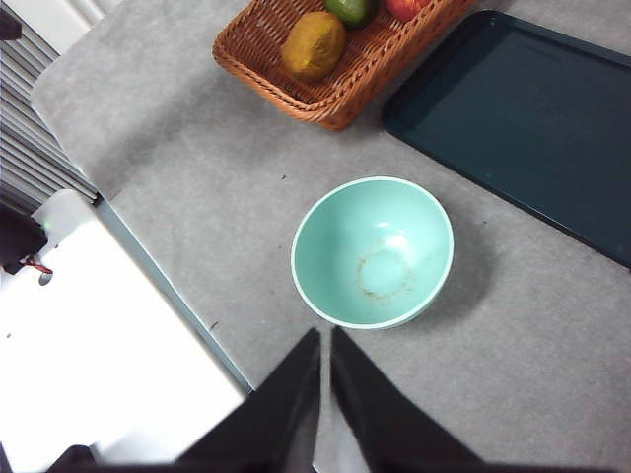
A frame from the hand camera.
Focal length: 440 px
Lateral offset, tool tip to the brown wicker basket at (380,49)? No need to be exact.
Right by 5 cm

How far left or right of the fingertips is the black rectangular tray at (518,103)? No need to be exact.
Right by 17 cm

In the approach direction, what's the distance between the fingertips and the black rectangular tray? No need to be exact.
30 cm

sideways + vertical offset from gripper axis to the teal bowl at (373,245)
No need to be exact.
Right by 4 cm, then down by 7 cm

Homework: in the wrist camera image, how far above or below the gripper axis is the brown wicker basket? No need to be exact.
Up by 8 cm

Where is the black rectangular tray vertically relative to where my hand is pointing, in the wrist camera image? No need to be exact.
Up by 4 cm

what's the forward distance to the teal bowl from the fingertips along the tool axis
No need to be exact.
25 cm

